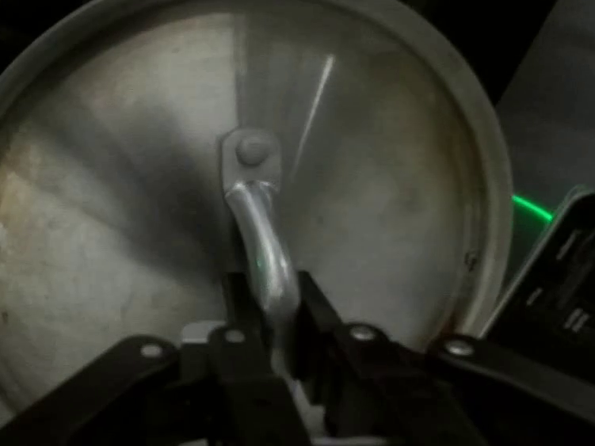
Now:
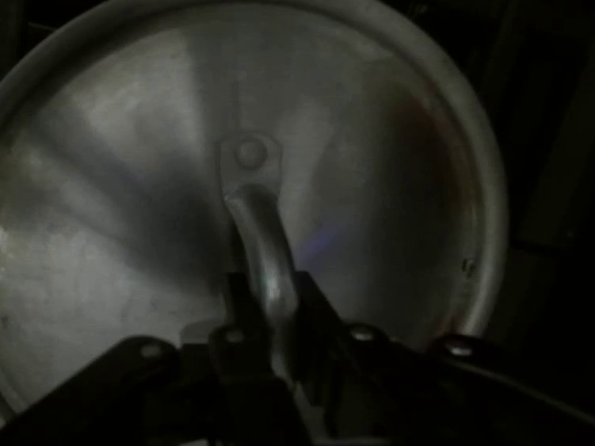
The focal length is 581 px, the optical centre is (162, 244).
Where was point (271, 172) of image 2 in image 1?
moved
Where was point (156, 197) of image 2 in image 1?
moved
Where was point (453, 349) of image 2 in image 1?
on the gripper
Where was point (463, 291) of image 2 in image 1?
moved
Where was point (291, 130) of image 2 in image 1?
moved
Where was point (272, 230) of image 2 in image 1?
moved
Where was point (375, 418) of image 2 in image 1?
on the gripper
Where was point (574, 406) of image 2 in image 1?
on the gripper
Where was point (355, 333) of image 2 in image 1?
on the gripper
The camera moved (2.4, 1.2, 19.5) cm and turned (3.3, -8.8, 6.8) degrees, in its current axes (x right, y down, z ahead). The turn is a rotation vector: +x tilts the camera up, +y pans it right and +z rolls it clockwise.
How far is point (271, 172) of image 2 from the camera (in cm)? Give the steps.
Same point in image 1: it moved, so can't triangulate
Estimated depth ~ 18.0 cm
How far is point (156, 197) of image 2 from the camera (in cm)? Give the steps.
Same point in image 1: it moved, so can't triangulate
Estimated depth ~ 18.1 cm
